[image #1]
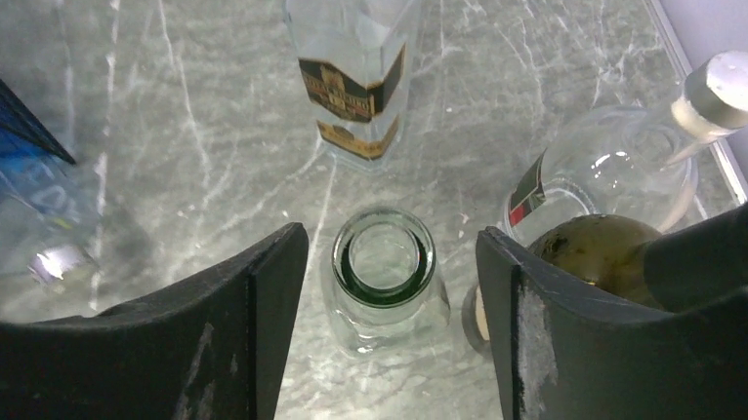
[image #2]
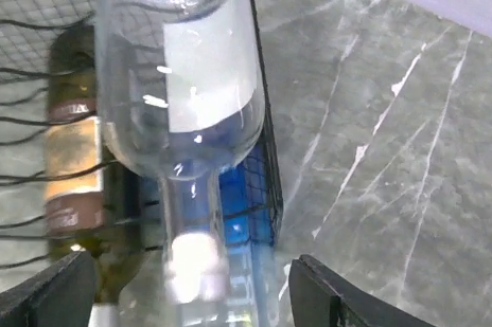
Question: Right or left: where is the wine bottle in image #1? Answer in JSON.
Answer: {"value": "right"}

